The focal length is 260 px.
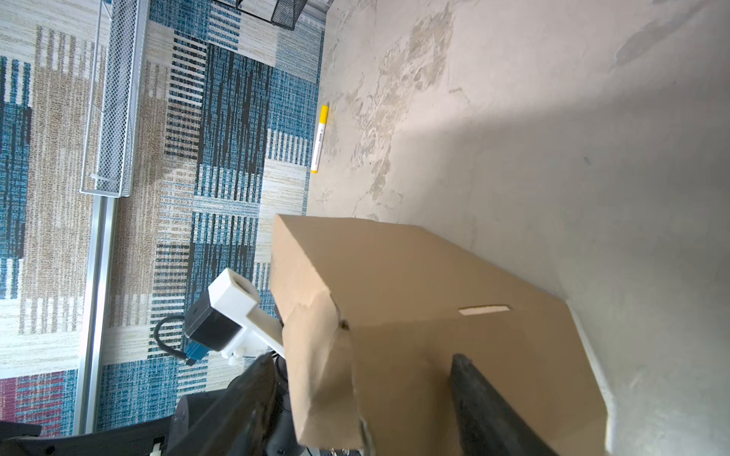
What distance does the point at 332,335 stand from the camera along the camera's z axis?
0.280 feet

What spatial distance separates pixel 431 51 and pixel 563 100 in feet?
0.555

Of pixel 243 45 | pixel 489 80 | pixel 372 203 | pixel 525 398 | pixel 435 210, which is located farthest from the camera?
pixel 243 45

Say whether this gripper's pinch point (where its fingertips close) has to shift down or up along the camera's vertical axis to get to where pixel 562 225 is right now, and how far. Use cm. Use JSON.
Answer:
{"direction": "up", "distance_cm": 5.1}

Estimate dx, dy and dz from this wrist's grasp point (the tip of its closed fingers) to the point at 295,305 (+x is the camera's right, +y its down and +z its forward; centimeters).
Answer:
(-3.4, -1.2, 3.7)

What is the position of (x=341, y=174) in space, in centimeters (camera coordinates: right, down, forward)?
(-3.5, -8.9, 48.3)

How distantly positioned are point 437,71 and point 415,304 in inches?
10.36

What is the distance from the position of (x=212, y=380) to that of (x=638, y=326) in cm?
81.1

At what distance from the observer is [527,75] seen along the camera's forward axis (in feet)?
0.645

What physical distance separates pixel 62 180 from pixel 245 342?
1.901 feet

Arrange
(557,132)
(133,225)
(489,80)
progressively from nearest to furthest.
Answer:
(557,132), (489,80), (133,225)

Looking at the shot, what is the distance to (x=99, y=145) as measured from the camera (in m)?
0.508

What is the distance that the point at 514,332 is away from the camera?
0.123 meters

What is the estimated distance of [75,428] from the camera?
0.527 m

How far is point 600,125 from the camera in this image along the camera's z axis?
15.7 cm

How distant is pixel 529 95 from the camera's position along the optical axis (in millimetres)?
195

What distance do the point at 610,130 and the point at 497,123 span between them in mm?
76

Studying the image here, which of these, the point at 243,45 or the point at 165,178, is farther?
the point at 243,45

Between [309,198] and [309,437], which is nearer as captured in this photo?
[309,437]

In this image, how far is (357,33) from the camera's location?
46.7 centimetres

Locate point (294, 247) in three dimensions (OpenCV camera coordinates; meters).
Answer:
(-0.039, 0.012, 0.151)

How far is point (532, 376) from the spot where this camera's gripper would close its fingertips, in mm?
85

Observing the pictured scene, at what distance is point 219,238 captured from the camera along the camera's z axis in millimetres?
634

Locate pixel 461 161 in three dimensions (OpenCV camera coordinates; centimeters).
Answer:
(9.6, -5.7, 24.5)

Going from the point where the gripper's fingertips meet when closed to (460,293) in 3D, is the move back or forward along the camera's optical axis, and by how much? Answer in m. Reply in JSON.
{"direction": "forward", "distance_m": 0.038}

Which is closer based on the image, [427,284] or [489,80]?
[427,284]

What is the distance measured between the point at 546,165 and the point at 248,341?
0.259 meters
